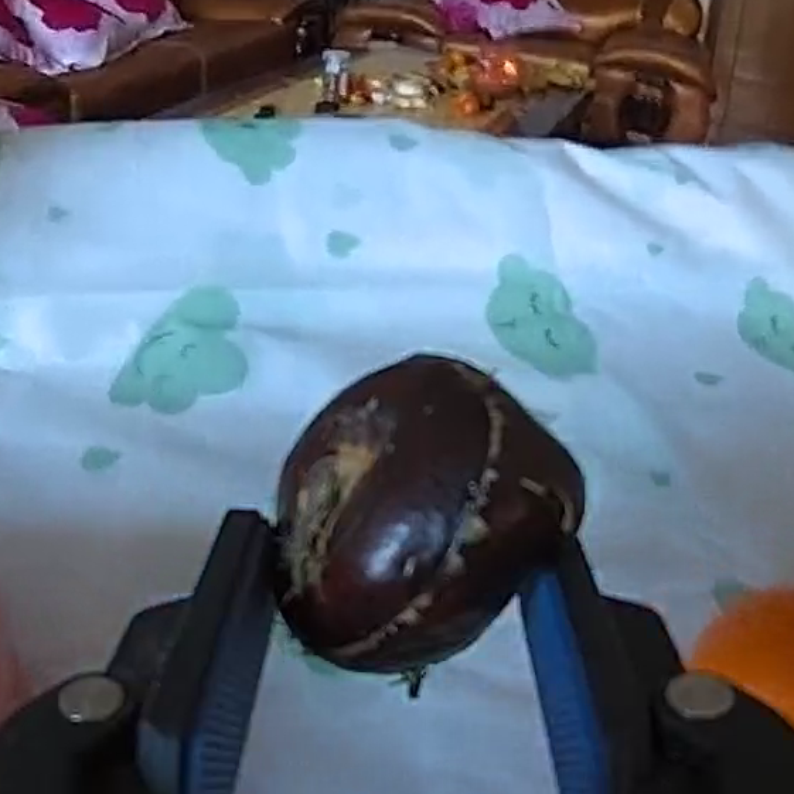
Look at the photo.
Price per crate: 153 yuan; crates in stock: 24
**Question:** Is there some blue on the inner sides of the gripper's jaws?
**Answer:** Yes, the inner sides of the jaws have blue on them.

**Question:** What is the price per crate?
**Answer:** The price per crate is 153 yuan.

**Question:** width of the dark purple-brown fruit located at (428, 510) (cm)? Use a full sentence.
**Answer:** A gripper closing on the dark purple-brown fruit located at (428, 510) needs an opening of about 4.1 cm.

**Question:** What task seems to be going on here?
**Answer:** Gripping a dark, round fruit-like object

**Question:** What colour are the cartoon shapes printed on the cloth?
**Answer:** The cartoon shapes are light green.

